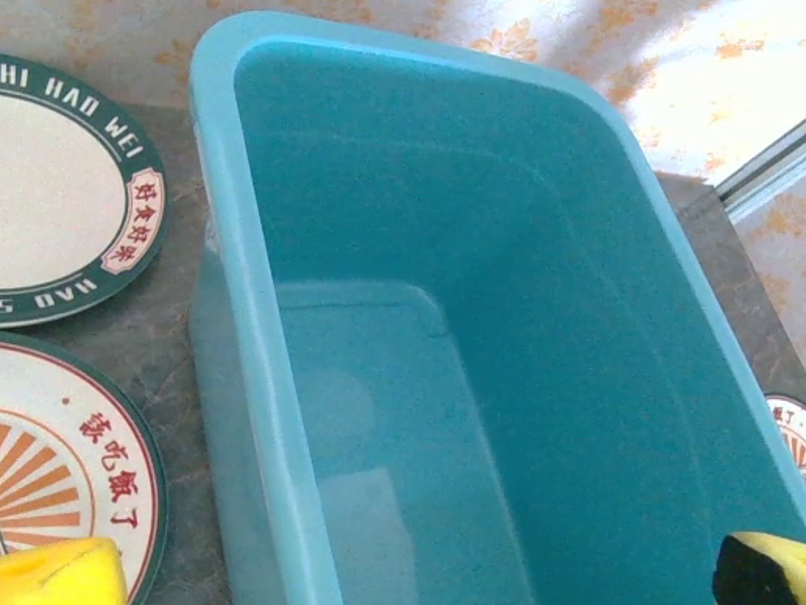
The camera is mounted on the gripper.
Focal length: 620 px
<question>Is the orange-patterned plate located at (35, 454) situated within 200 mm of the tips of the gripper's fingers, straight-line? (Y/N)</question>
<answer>N</answer>
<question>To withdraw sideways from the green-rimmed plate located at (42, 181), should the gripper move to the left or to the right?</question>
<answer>right</answer>
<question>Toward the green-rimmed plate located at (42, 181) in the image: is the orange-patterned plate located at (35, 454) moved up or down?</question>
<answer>up</answer>
